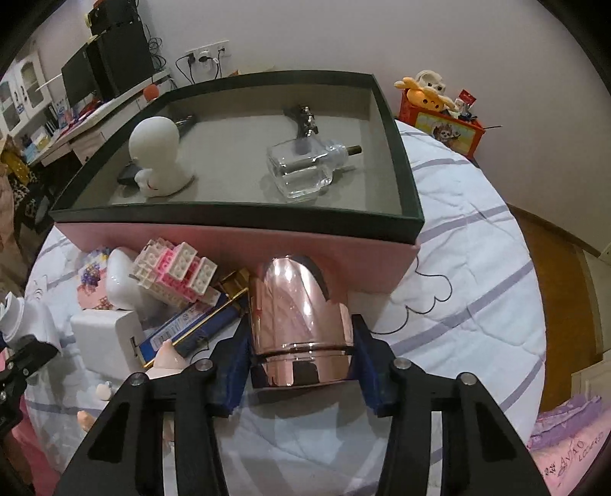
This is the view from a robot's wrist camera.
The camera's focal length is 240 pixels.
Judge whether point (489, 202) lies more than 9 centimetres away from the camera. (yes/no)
yes
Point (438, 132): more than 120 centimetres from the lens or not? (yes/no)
no
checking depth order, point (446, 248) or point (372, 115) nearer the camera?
point (446, 248)
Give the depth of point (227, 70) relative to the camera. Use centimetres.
79.7 centimetres
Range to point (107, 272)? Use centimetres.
10.6 centimetres
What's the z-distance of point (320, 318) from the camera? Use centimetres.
8.9 centimetres
